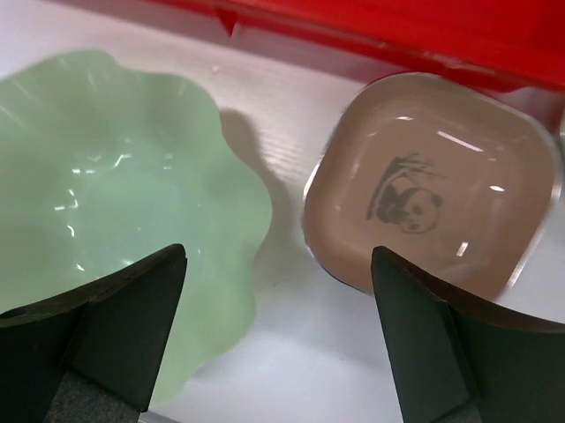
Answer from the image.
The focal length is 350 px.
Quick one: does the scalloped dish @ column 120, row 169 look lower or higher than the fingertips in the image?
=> higher
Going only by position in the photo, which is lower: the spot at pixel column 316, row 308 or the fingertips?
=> the spot at pixel column 316, row 308
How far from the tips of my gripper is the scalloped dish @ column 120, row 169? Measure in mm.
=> 182 mm
